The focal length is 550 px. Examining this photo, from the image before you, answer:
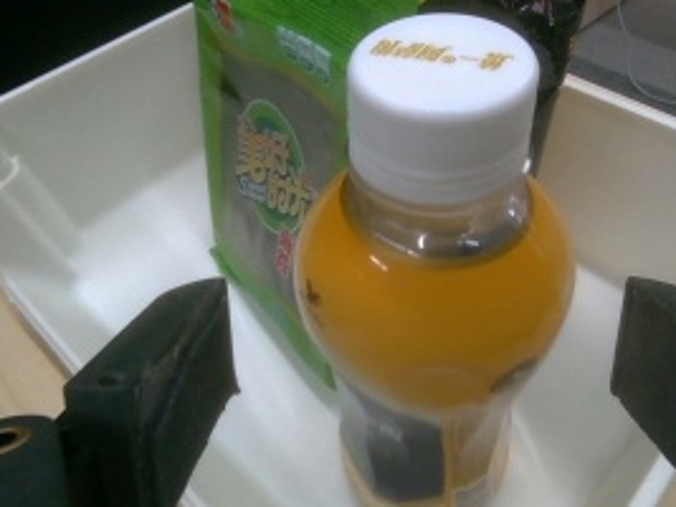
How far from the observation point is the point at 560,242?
0.107 metres

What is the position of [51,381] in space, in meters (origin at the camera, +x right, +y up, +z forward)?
(-0.127, -0.057, 0.251)

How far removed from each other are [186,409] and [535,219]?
6.9 cm

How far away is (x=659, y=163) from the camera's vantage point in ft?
0.685

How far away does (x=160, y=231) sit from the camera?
0.997 feet

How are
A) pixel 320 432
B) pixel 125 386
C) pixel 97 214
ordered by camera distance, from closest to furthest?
1. pixel 125 386
2. pixel 320 432
3. pixel 97 214

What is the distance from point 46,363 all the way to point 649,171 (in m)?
0.275

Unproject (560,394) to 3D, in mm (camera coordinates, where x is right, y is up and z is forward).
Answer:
(91, -57, 217)

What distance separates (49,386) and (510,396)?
214 mm

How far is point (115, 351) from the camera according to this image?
0.242ft

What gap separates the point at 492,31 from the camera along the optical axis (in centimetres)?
8.9

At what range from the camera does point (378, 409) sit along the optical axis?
0.422ft

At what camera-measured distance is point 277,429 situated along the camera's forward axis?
223 mm

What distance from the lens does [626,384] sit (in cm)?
9.3

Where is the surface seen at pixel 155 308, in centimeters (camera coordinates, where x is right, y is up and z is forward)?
(-2.8, -0.8, 8.7)

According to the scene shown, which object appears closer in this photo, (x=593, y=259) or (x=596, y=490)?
(x=596, y=490)

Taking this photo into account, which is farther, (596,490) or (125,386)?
(596,490)

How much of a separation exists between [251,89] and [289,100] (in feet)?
0.087

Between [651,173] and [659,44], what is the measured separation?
1.620 m

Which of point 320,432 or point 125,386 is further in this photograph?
point 320,432

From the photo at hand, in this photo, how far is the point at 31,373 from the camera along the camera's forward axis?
255 millimetres

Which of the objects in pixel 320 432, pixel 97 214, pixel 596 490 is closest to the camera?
pixel 596 490

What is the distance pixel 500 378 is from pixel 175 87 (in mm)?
264
